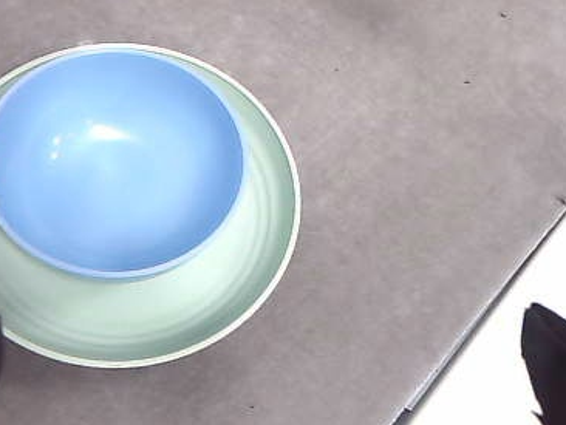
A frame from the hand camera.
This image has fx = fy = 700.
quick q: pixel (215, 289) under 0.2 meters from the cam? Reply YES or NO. NO
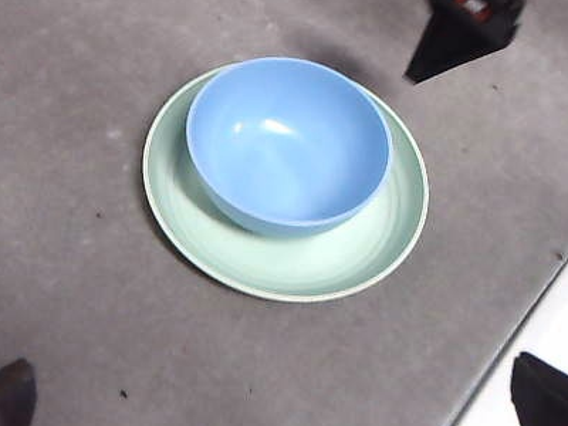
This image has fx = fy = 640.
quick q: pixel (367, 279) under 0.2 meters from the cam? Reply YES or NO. NO
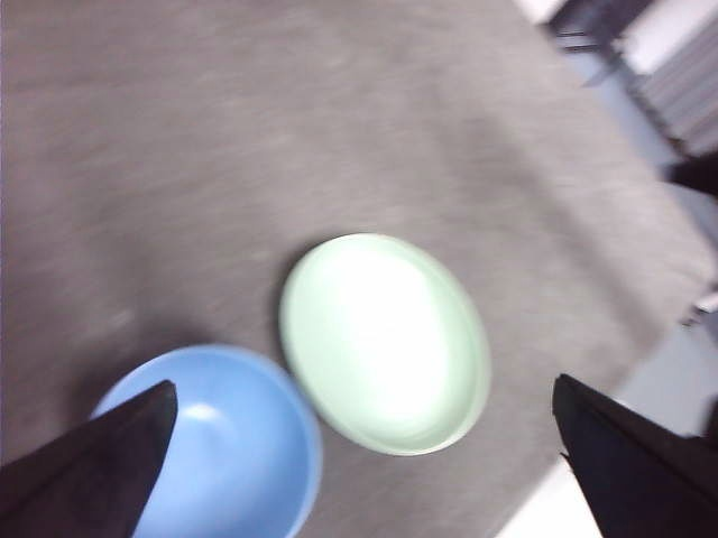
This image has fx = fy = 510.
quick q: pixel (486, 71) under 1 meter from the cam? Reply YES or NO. YES
